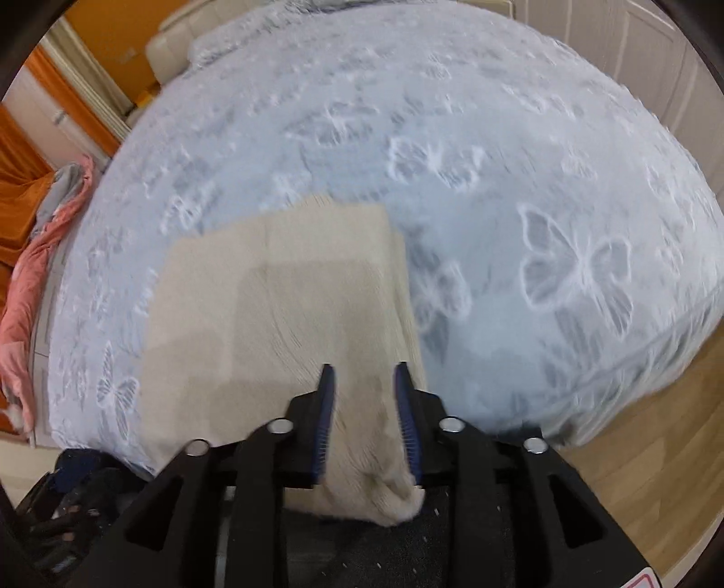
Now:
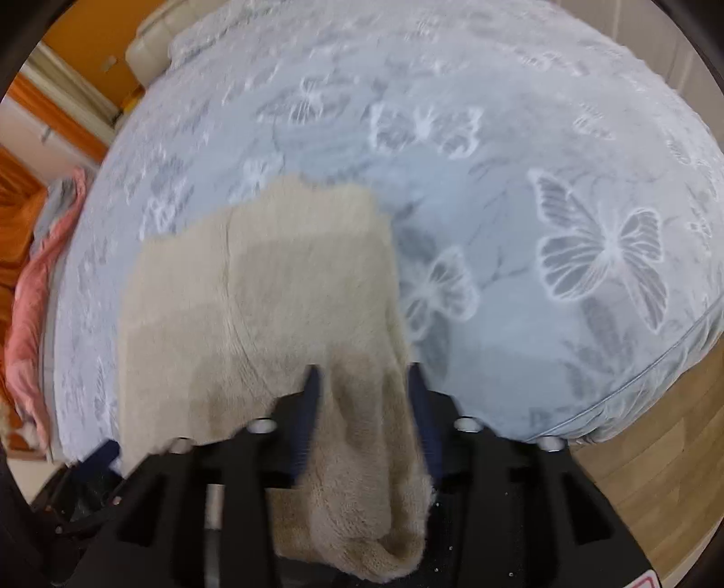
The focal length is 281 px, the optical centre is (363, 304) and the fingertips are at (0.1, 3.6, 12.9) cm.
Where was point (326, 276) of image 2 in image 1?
[350, 284]
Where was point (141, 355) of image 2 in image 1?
[166, 343]
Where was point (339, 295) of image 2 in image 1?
[360, 301]
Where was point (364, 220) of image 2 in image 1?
[384, 240]
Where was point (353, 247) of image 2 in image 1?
[374, 262]
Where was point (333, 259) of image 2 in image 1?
[357, 271]
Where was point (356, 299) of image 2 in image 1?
[374, 305]
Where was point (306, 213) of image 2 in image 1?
[335, 228]
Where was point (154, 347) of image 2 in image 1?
[182, 336]
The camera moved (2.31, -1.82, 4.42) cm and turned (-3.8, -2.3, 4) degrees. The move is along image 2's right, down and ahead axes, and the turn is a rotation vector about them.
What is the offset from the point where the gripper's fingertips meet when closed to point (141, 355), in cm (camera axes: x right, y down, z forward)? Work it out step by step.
In image 1: (166, 343)
Lens distortion: too large to triangulate
Estimated depth ≈ 15.4 cm
Right of the camera ≈ -16.2 cm
Down from the camera ≈ 3.7 cm
Offset = (right, down, depth) - fingertips = (-16.2, 3.7, 15.4) - (0.1, 3.6, 12.9) = (-16.3, 0.1, 2.5) cm
Between the fingers? no
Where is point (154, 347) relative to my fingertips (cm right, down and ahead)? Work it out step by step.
In image 1: (182, 336)
Lens distortion: too large to triangulate
Estimated depth ≈ 15.3 cm
Right of the camera ≈ -14.5 cm
Down from the camera ≈ 3.0 cm
Offset = (right, down, depth) - fingertips = (-14.5, 3.0, 15.3) - (0.1, 3.6, 12.9) = (-14.6, -0.6, 2.4) cm
Between the fingers? no
